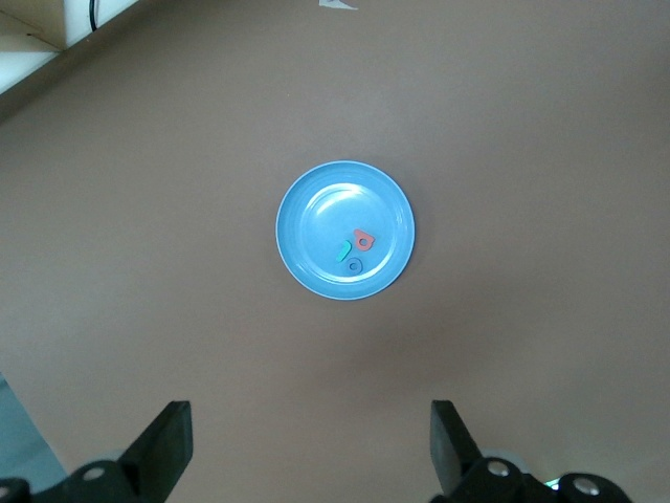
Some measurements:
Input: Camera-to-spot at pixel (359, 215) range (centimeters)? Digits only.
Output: 58.8
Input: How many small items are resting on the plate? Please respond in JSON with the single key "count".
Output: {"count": 3}
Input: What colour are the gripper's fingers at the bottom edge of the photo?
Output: Black
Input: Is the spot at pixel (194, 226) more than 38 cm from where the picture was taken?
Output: Yes.
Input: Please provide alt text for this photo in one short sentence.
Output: A round plate holding small colourful pieces sits on a plain brownish surface, with a gripper's fingers visible below.
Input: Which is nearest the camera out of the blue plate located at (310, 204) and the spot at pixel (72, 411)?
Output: blue plate located at (310, 204)
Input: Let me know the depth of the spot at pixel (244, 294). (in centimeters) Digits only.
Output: 62.9
